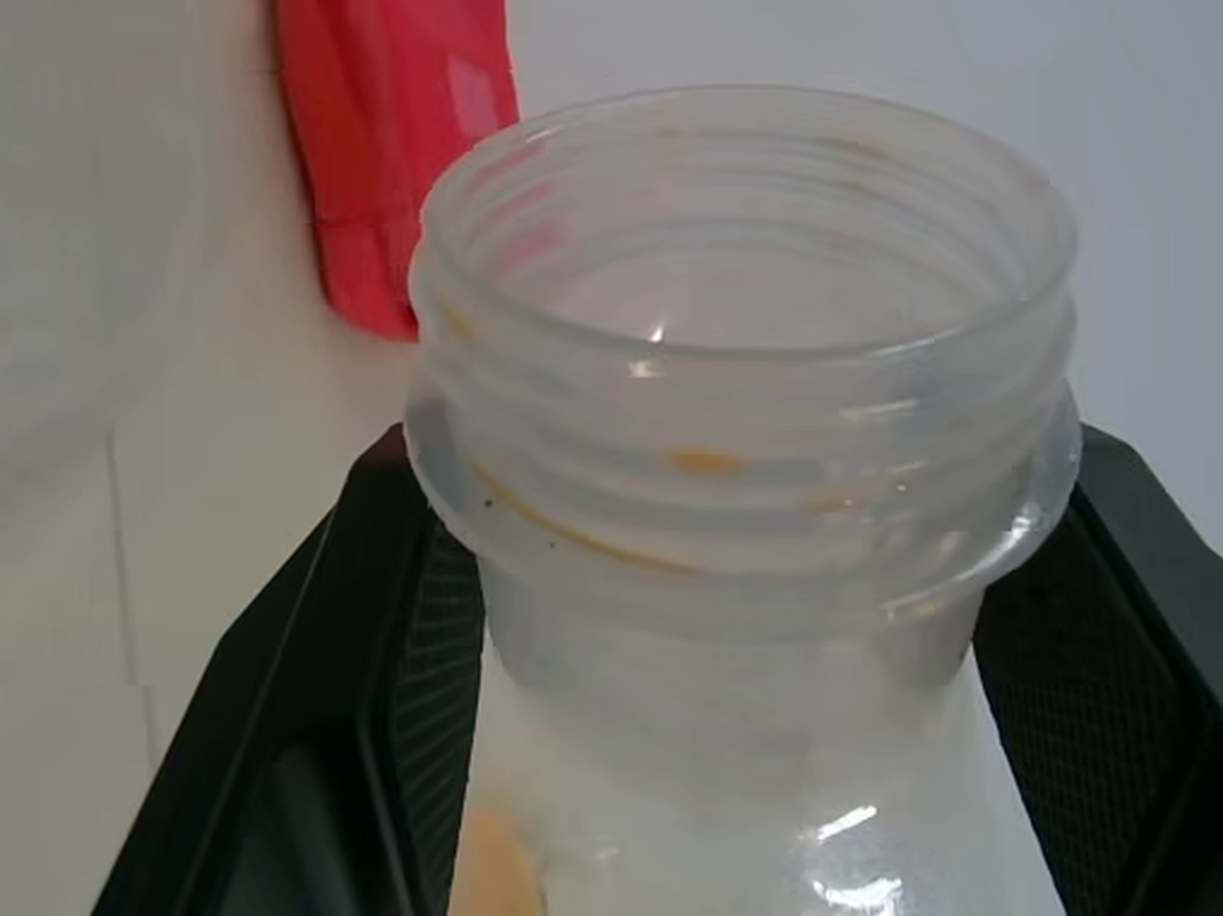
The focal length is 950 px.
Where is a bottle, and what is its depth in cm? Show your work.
Pixel: (683, 746)
Endpoints: (431, 501), (1065, 501)
Size in pixels = 1065 - 431 = 634 px
Actual size ≈ 4.7 cm
Depth = focal length × actual size / size in pixels = 950 × 4.7 / 634 = 7.0 cm
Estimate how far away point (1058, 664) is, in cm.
6.9
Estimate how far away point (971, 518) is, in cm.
6.6
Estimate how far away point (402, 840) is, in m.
0.063
